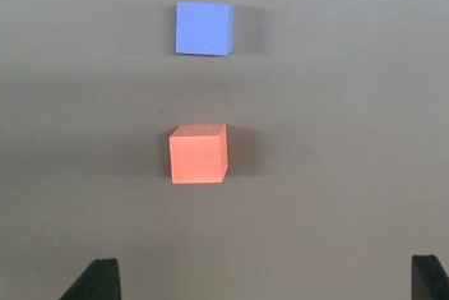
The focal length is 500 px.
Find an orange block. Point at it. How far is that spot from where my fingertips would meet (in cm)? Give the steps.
Where the fingertips would meet: at (266, 264), depth ≈ 16.4 cm
Orange block: at (198, 152), depth ≈ 60.7 cm
Forward = object depth - fingertip depth = 60.7 - 16.4 = 44.3 cm
Right of the fingertips ≈ -11.3 cm
Down from the fingertips ≈ 2.3 cm
Distance = sqrt(forward^2 + right^2 + down^2) = sqrt(44.3^2 + (-11.3)^2 + 2.3^2) = 45.8 cm
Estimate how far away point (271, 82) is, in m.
0.656
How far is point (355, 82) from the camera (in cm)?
65.8
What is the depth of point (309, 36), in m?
0.646
